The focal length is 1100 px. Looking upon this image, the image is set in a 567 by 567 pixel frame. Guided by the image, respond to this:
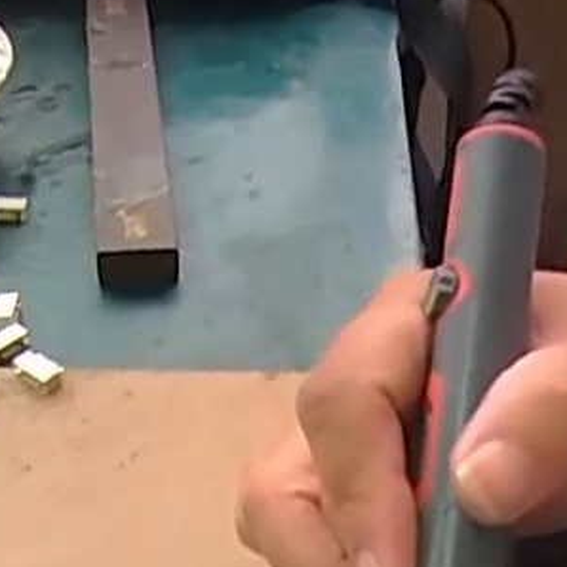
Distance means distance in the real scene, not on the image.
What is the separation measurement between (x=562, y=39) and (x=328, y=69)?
42.8 centimetres

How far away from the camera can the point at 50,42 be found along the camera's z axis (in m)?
0.53

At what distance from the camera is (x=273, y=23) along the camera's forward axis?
21.93 inches

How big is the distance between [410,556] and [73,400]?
173 millimetres

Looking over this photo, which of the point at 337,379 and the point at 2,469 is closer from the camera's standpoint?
the point at 337,379

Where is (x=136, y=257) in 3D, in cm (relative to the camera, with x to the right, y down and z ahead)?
(-5.4, -0.9, 40.1)

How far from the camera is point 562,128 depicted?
94.4 centimetres

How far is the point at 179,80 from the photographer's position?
0.51 meters

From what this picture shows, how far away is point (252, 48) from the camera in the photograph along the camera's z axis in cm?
54.3

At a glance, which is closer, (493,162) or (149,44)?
(493,162)

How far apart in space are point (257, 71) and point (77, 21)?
94 mm

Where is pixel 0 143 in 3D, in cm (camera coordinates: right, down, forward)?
(-12.2, -6.0, 46.8)

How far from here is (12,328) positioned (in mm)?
378

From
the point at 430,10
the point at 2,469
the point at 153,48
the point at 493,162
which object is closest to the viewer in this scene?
the point at 493,162

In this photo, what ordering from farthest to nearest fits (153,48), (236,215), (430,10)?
(430,10), (153,48), (236,215)

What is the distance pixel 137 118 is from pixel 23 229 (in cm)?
7.6

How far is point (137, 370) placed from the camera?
368 mm

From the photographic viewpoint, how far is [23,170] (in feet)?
1.49

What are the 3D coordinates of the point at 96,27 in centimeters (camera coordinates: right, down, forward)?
(-8.7, -11.9, 51.0)

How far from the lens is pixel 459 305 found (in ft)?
0.76

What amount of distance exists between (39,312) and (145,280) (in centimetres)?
4.1

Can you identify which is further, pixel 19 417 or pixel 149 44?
pixel 149 44

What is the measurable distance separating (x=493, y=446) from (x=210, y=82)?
0.34m
